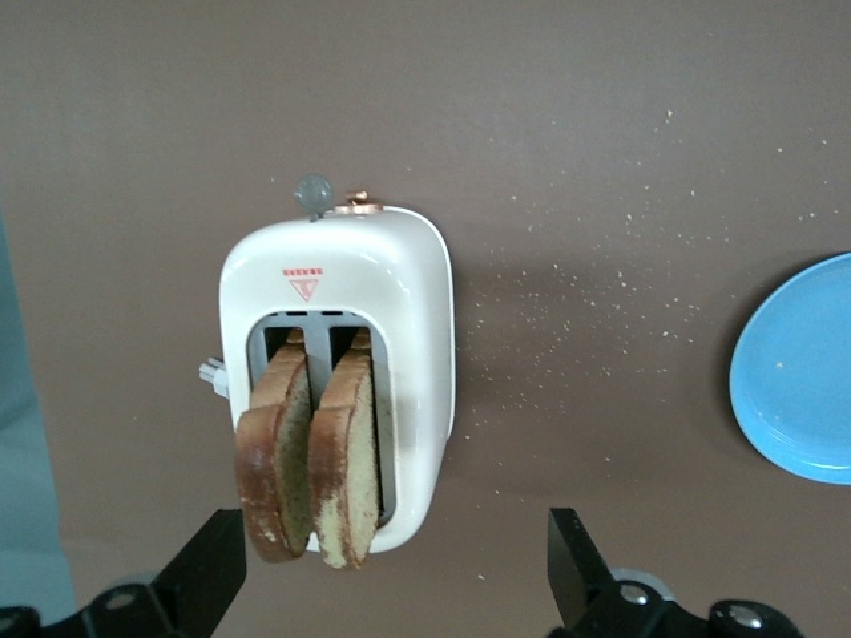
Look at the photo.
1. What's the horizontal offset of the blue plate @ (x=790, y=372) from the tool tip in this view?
Right by 31.2 centimetres.
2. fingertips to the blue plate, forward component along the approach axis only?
26.5 centimetres.
